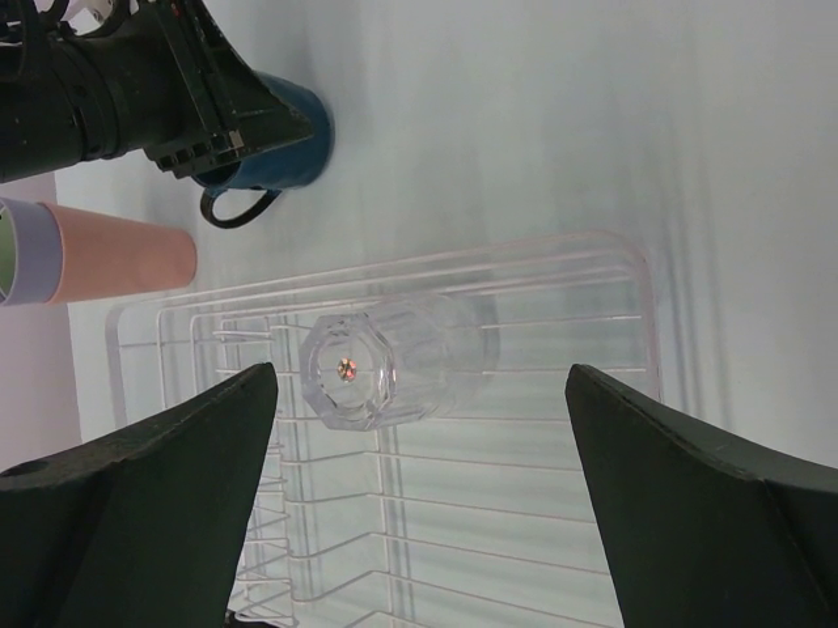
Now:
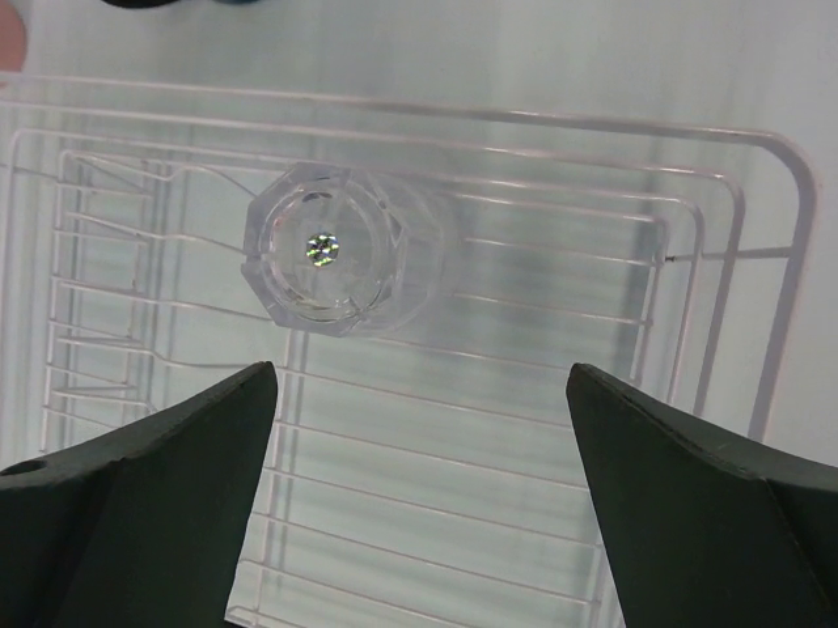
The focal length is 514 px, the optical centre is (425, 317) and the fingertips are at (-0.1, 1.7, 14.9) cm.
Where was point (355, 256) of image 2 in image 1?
[367, 371]
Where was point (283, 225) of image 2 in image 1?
[322, 358]
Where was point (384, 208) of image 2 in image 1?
[377, 336]
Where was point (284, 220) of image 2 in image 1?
[323, 354]
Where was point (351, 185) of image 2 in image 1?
[358, 323]
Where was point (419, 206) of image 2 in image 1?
[423, 320]
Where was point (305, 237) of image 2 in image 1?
[336, 364]
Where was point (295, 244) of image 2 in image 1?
[331, 369]
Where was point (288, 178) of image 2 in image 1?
[319, 327]
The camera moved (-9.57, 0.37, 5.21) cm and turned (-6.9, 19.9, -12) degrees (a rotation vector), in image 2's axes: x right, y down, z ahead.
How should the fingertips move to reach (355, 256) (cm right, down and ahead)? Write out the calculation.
Same point in image 1: (367, 371)
Lens distortion: small
With the camera's turn undone = (367, 371) rotated by (6.9, -19.9, 12) degrees = (168, 276)
Shift in x = 168 - 355 = -187 px
Pixels from centre = 168 - 425 = -257 px
Depth = (focal length · move right - pixels from centre · move ahead) / shift = (514 · (-9.57) - (-257) · 5.21) / (-187) = (-4918.98 - (-1338.97)) / (-187) = -3580.01 / (-187) = 19.1 cm
Right of the camera = (x - centre x) · depth / focal length = (355 - 425) · 19.1 / 514 = -2.6 cm
Down from the camera = (y - centre y) · depth / focal length = (256 - 317) · 19.1 / 514 = -2.3 cm
Offset = (right, down, depth) - fingertips = (-2.6, -2.3, 19.1) - (-0.1, 1.7, 14.9) = (-2.5, -4.0, 4.2) cm
Between the fingers? no
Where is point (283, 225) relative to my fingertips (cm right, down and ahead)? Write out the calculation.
Same point in image 1: (322, 358)
Lens distortion: small
With the camera's turn undone = (322, 358) rotated by (6.9, -19.9, 12) degrees = (114, 251)
Shift in x = 114 - 283 = -169 px
Pixels from centre = 114 - 425 = -311 px
Depth = (focal length · move right - pixels from centre · move ahead) / shift = (514 · (-9.57) - (-311) · 5.21) / (-169) = (-4918.98 - (-1620.31)) / (-169) = -3298.67 / (-169) = 19.5 cm
Right of the camera = (x - centre x) · depth / focal length = (283 - 425) · 19.5 / 514 = -5.4 cm
Down from the camera = (y - centre y) · depth / focal length = (225 - 317) · 19.5 / 514 = -3.5 cm
Offset = (right, down, depth) - fingertips = (-5.4, -3.5, 19.5) - (-0.1, 1.7, 14.9) = (-5.3, -5.2, 4.6) cm
Between the fingers? no
